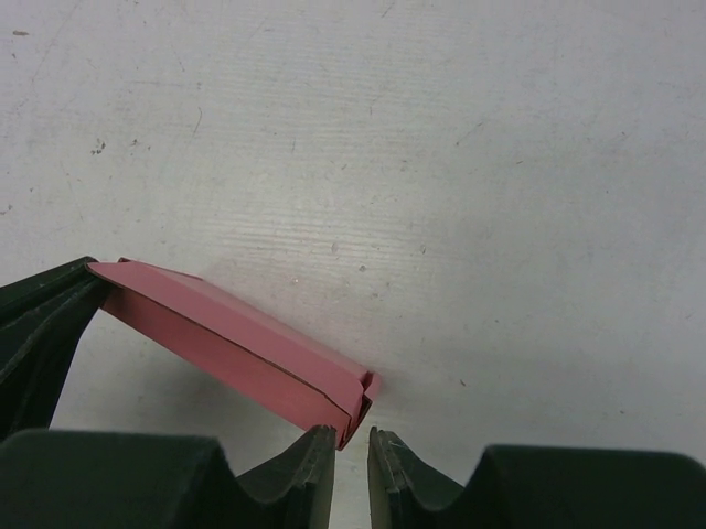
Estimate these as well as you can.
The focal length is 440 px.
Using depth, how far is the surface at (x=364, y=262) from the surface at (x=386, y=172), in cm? 5.7 centimeters
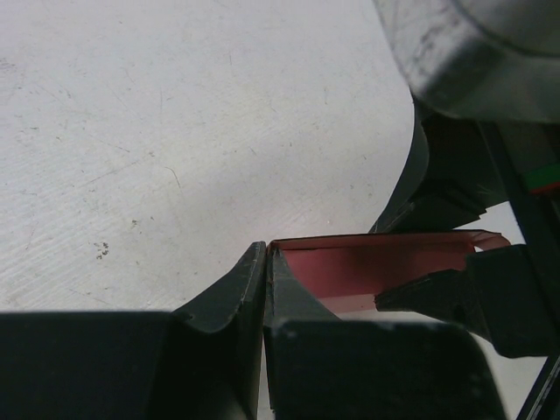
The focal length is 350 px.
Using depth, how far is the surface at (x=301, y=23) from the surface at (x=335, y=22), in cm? 4.8 centimeters
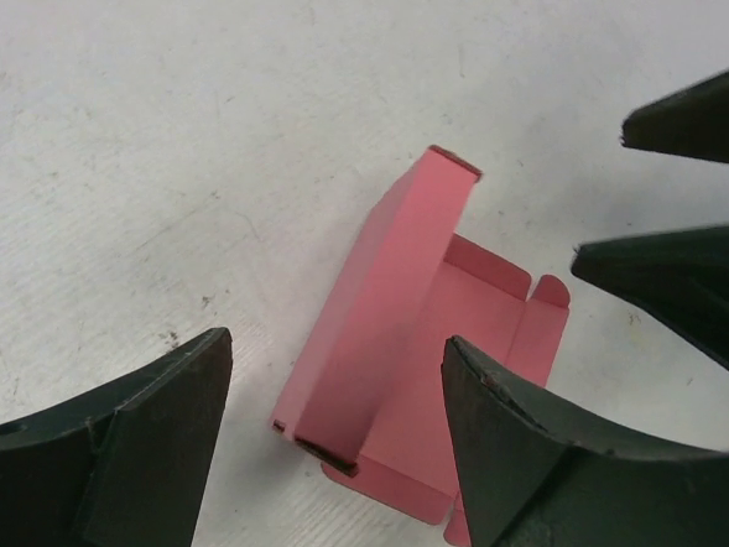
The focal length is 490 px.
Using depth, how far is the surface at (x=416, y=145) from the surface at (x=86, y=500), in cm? 26.2 centimeters
